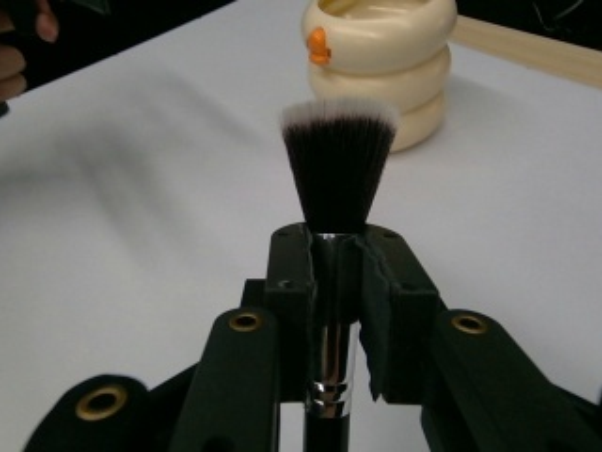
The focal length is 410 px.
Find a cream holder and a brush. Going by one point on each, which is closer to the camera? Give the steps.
Cream holder: pixel (380, 55), depth ≈ 24.8 cm
Brush: pixel (339, 130), depth ≈ 7.7 cm
Comparison: 7.7 < 24.8
Answer: brush
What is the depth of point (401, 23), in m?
0.24
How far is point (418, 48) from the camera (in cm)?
25.0
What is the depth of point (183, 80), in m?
0.45
